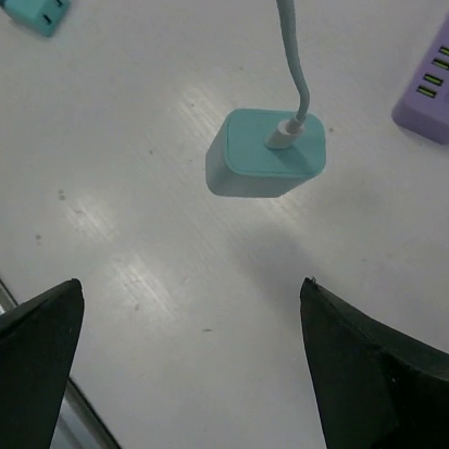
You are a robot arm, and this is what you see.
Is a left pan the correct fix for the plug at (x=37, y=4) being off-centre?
yes
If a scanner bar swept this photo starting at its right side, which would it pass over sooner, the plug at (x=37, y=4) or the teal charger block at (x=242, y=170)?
the teal charger block
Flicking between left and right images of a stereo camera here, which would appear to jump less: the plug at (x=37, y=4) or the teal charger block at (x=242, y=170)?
the plug
